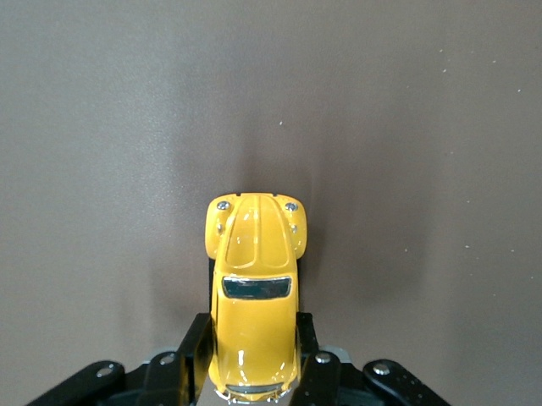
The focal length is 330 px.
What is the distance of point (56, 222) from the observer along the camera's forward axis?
0.501 ft

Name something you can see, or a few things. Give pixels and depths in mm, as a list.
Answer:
- car [254,296]: 135 mm

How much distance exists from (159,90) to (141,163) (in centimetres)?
3.4

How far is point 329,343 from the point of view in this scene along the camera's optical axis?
0.578 feet

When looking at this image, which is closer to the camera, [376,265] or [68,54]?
[68,54]

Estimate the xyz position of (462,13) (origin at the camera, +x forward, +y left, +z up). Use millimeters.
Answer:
(158, -92, 94)

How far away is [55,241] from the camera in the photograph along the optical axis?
6.06 inches

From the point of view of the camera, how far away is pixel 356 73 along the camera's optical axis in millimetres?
157

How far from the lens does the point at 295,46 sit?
15.2 cm

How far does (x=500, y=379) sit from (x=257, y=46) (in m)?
0.227

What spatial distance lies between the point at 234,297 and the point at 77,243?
8.2 cm

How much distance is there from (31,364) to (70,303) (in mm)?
38

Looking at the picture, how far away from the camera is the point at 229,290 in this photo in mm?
135

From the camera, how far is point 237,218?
14.1 centimetres

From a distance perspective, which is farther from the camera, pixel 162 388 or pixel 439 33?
pixel 439 33

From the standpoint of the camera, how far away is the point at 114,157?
151 millimetres

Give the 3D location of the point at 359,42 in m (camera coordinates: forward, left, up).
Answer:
(0.155, -0.041, 0.078)
